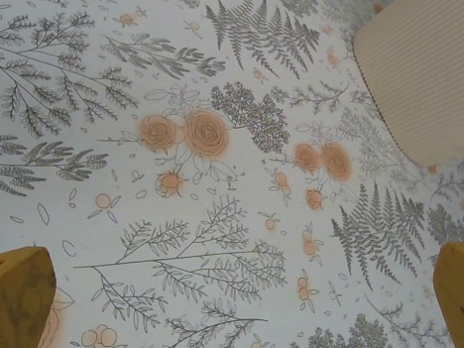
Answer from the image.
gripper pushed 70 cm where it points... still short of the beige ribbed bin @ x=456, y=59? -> no
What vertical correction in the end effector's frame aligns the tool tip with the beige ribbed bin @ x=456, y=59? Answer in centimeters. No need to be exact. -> down by 4 cm
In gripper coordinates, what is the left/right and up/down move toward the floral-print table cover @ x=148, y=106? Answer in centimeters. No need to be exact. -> left by 7 cm, then down by 4 cm
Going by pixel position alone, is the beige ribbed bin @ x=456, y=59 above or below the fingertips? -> above
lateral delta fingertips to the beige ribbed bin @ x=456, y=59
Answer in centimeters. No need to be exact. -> right by 21 cm
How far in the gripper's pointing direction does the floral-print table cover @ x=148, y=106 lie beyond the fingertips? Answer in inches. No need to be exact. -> 8 in
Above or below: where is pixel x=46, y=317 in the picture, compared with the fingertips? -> below
